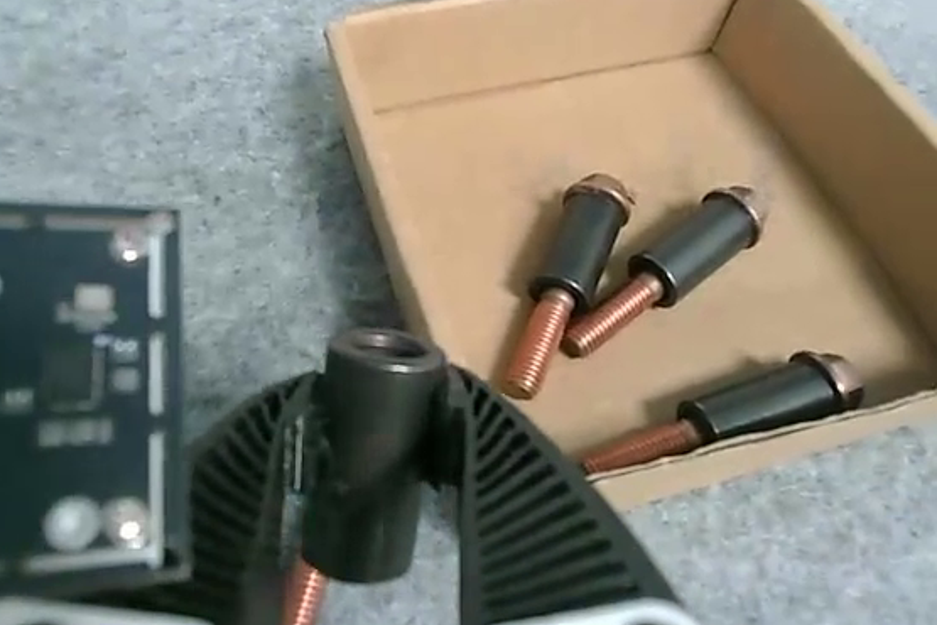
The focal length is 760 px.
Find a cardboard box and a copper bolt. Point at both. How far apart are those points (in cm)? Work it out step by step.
Cardboard box: at (684, 76), depth: about 27.2 cm
Copper bolt: at (639, 296), depth: about 20.4 cm
Gap across the image: about 8.2 cm
Depth gap = 27.2 - 20.4 = 6.8 cm
Straight-line distance = sqrt(gap across the image^2 + depth gap^2) = sqrt(8.2^2 + 6.8^2) = 10.7 cm
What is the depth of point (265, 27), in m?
0.286
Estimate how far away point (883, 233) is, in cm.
22.2
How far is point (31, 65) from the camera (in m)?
0.268
